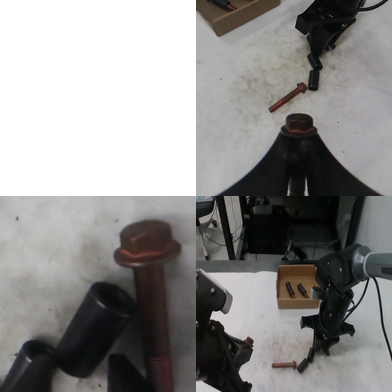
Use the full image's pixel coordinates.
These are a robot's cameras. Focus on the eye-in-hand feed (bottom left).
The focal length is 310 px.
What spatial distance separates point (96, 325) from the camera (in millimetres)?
106

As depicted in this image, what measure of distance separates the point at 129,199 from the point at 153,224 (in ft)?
0.041

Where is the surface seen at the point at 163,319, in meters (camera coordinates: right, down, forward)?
(0.023, 0.009, 0.109)

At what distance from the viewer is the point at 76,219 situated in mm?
107

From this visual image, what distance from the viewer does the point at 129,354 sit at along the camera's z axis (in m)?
0.126

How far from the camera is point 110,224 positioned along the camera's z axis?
10.6cm

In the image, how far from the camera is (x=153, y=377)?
119mm

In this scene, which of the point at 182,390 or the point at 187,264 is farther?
the point at 182,390

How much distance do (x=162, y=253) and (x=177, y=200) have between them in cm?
1.9

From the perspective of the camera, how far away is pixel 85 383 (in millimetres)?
138

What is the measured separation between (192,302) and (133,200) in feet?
0.135

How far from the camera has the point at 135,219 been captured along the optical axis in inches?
4.07

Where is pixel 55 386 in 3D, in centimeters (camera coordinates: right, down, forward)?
(-2.0, 4.2, 14.2)

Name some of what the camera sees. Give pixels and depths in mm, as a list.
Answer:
- short black cylindrical sleeve (96, 326): 106 mm

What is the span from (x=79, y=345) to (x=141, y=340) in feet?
0.084

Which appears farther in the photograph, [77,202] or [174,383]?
[174,383]

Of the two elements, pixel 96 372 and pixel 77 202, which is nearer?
pixel 77 202

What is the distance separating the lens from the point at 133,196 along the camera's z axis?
10.1 centimetres
